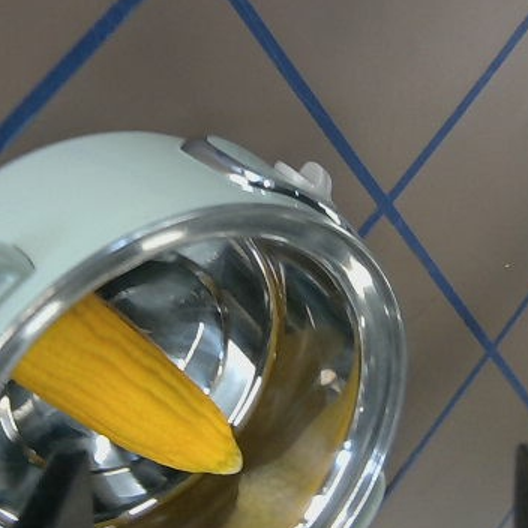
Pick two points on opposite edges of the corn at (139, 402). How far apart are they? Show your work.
Physical size ≈ 4.5 cm
Edges: (111, 438), (171, 363)
Size in pixels = √((171 - 111)² + (438 - 363)²) = 96 px
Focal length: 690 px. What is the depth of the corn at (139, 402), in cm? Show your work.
Depth = focal length · physical size / size in pixels = 690 · 4.5 / 96 = 32.3 cm
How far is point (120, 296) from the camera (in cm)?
36.9
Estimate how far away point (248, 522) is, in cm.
37.5
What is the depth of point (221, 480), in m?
0.391
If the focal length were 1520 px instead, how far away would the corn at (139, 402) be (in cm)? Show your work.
Depth = focal length · physical size / size in pixels = 1520 · 4.5 / 96 = 71.2 cm
